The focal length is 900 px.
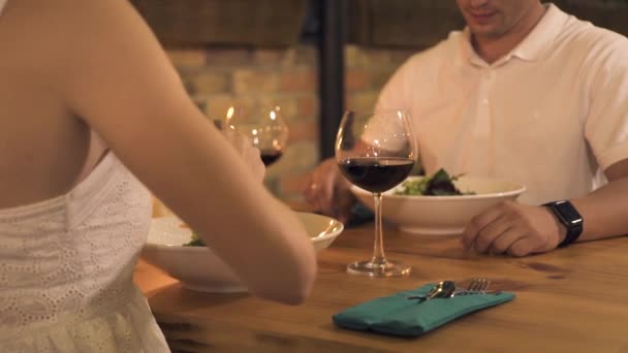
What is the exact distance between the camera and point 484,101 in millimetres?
2238

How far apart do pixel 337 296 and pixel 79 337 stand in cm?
37

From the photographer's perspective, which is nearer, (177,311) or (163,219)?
(177,311)

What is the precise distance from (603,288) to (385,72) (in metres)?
2.83

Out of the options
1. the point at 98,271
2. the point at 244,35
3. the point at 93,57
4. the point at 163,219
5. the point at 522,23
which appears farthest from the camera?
the point at 244,35

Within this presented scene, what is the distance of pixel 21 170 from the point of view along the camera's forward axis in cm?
92

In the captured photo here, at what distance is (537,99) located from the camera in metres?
2.15

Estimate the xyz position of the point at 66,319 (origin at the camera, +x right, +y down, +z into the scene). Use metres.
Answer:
(-0.29, 0.17, 1.06)

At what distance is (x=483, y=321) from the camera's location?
1.11 meters

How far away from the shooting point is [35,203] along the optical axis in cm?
96

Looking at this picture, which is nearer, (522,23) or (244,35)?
(522,23)

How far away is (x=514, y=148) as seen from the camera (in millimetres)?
2199

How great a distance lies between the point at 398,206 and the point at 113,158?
2.55 ft

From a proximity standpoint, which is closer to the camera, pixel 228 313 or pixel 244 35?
pixel 228 313

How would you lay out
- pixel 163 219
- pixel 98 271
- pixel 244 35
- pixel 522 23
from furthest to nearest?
pixel 244 35, pixel 522 23, pixel 163 219, pixel 98 271

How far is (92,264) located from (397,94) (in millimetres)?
1507

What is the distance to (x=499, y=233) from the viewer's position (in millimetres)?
1485

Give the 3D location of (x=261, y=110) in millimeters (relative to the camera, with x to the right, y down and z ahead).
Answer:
(-111, -140, 1915)

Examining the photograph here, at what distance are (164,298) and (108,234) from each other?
0.26 metres

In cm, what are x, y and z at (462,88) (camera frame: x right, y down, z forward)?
(38, -23, 231)

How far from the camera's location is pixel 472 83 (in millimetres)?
2291

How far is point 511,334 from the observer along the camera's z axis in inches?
41.6

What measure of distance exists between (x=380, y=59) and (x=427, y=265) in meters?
2.63
